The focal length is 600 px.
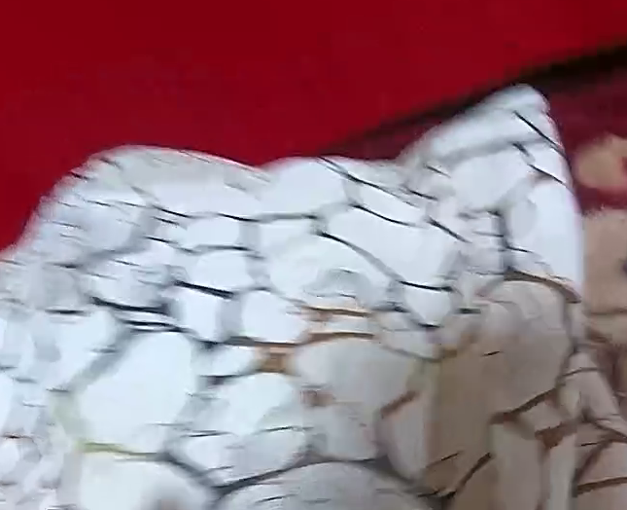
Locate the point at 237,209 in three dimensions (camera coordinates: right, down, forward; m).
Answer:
(-0.027, -0.016, 0.212)

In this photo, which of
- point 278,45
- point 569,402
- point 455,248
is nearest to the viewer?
point 569,402

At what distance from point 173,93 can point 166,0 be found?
0.056 metres

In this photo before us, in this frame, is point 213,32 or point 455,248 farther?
point 213,32

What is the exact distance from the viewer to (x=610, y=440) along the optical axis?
5.01 inches

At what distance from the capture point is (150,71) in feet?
1.050

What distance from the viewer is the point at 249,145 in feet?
1.043

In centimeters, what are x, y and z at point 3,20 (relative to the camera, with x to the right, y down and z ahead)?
(-19.3, -16.1, 33.3)

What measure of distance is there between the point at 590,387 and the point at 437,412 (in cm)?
4.0

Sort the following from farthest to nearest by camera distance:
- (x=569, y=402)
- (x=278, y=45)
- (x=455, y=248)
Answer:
1. (x=278, y=45)
2. (x=455, y=248)
3. (x=569, y=402)

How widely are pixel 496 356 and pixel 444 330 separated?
19 mm

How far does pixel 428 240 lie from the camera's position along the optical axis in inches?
7.37

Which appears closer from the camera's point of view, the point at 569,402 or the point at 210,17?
the point at 569,402

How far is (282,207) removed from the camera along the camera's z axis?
20.9 cm

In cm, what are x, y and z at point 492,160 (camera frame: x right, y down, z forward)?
(6.1, -3.3, 19.7)

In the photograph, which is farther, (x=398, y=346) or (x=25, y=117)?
(x=25, y=117)

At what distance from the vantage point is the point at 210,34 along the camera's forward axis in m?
0.309

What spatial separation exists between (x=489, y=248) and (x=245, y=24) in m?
0.198

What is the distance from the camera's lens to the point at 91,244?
0.220 metres

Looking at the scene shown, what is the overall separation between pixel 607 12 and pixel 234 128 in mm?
208

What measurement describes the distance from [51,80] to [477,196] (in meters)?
0.269

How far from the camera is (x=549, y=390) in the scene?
5.31 inches

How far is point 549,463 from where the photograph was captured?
0.406 ft
